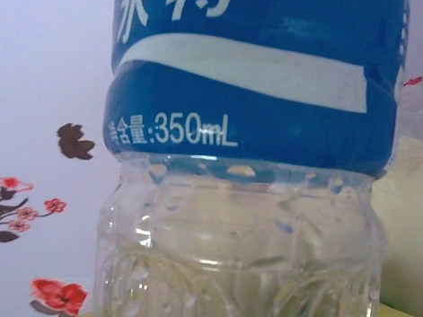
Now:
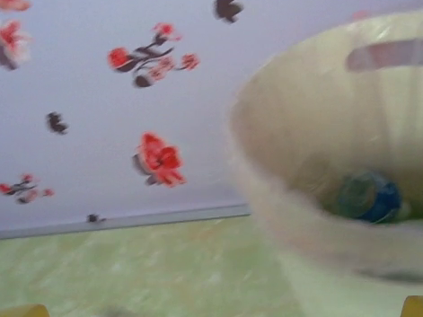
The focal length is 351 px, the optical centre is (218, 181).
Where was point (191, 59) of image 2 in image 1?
[55, 203]
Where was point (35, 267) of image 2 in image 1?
out of view
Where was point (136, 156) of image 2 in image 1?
[35, 302]
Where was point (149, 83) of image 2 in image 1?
[15, 236]
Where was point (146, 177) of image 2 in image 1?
[56, 316]
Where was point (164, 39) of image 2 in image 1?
[12, 192]
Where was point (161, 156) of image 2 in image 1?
[63, 295]
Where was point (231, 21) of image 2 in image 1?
[85, 158]
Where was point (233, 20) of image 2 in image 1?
[88, 157]
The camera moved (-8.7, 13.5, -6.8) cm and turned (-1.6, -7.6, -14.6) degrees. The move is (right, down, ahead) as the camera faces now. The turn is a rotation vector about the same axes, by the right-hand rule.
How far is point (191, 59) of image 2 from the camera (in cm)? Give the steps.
Same point in image 1: (55, 203)
Lens distortion: small
With the camera's turn undone = (55, 203) rotated by (1.6, 7.6, 14.6) degrees = (109, 158)
Shift in y = 158 − 59 = 99 px
Pixels from centre = 158 − 181 = -23 px
Depth = (focal length × move down − pixels from centre × move ahead) / shift = (351 × 13.5 − (-23) × (-6.8)) / 99 = (4738.5 − 156.4) / 99 = 4582.1 / 99 = 46.3 cm
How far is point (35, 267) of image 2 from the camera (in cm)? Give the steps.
Same point in image 1: out of view, so can't triangulate
Estimated depth ≈ 65.8 cm
